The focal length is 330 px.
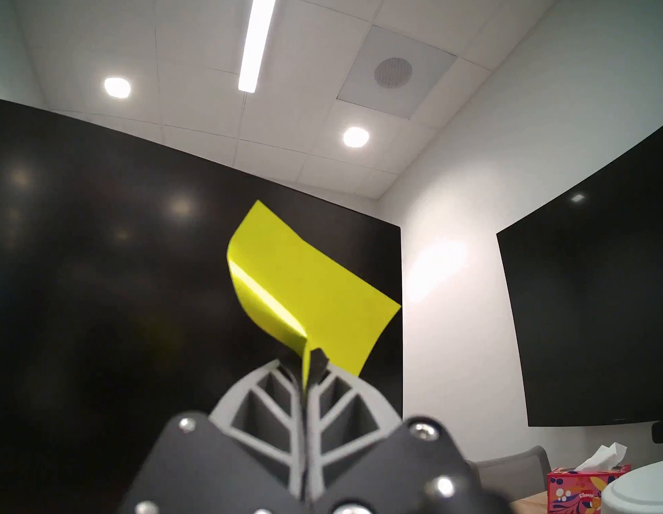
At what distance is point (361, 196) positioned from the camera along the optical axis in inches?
136.69

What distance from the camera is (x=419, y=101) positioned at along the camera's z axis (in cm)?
235.4

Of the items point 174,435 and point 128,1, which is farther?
point 128,1

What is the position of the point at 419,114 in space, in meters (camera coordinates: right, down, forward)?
(0.663, -1.061, 2.464)

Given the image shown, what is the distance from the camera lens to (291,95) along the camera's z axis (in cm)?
228.9

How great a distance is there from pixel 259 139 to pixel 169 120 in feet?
2.378

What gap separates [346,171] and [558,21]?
1944mm

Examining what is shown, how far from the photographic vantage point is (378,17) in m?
1.775

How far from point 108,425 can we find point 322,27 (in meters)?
2.175

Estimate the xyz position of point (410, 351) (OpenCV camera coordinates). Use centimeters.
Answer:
(62.5, 72.7, 256.8)

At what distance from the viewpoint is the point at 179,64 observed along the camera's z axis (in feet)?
6.532

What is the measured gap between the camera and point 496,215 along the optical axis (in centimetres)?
193.3

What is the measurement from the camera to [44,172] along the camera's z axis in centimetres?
23.6

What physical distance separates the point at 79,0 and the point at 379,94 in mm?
1972

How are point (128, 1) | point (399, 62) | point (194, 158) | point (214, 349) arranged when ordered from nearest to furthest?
point (214, 349)
point (194, 158)
point (128, 1)
point (399, 62)

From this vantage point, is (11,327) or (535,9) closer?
(11,327)

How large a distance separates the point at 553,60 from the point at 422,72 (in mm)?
796

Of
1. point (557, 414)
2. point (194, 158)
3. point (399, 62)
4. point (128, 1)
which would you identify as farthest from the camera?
point (399, 62)

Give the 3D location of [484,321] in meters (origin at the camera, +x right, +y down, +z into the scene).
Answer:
(0.895, 0.368, 1.918)

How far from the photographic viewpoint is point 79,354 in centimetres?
22.3

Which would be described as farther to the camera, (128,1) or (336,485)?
(128,1)

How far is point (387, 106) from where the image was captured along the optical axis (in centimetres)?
238.9

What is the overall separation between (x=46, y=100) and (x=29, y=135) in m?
2.887
